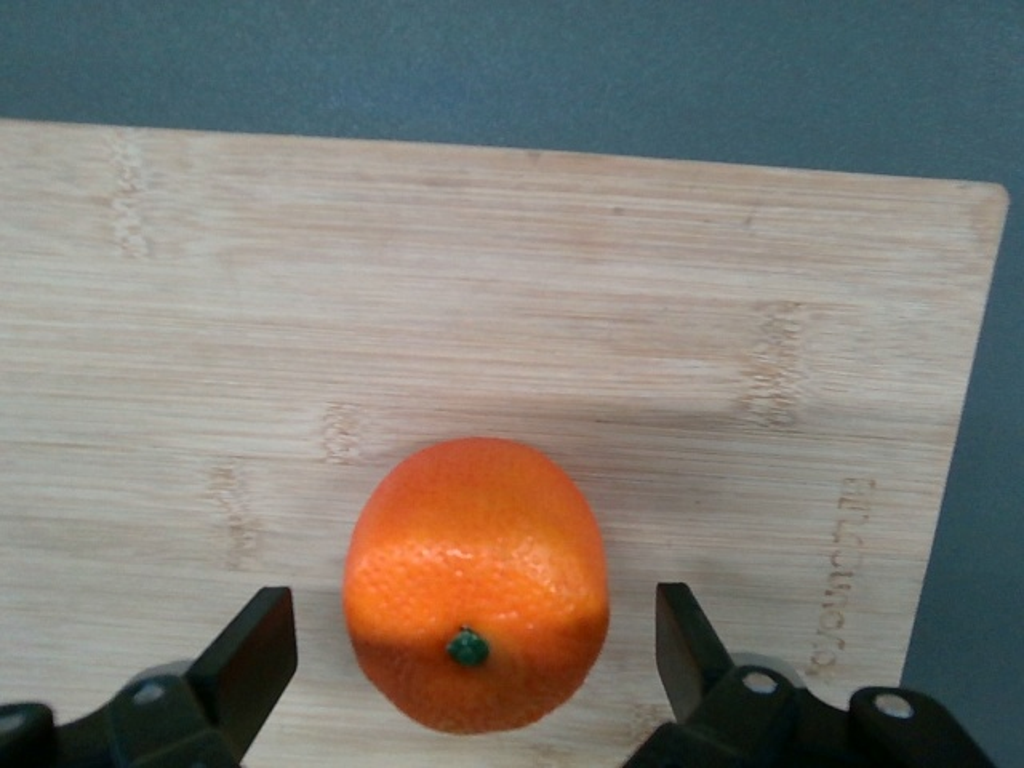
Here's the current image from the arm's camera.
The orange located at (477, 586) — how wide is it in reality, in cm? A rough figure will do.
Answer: About 6 centimeters across.
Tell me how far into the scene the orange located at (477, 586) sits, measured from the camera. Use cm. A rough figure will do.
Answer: Close to 13 centimeters.
